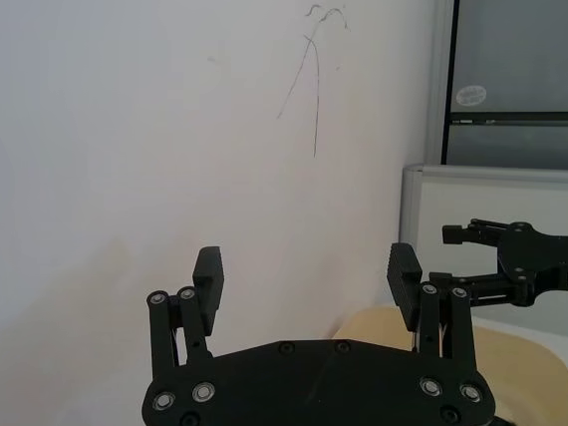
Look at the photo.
Depth-wise, pixel (61, 328) or pixel (563, 419): which comes first?

Between pixel (61, 328) and pixel (563, 419), the one more in the foreground is pixel (61, 328).

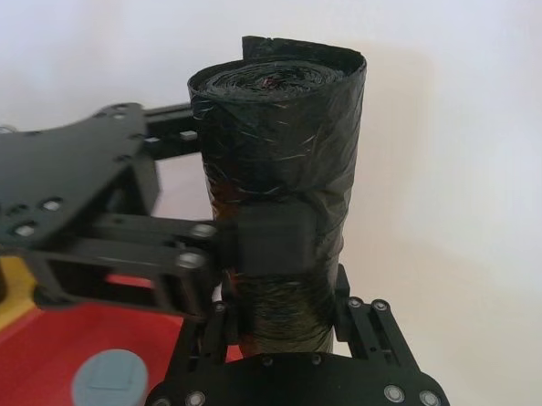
Depth-wise, pixel (365, 235) or pixel (528, 5): which comes first?

Between pixel (365, 235) and pixel (528, 5), the one more in the foreground is pixel (528, 5).

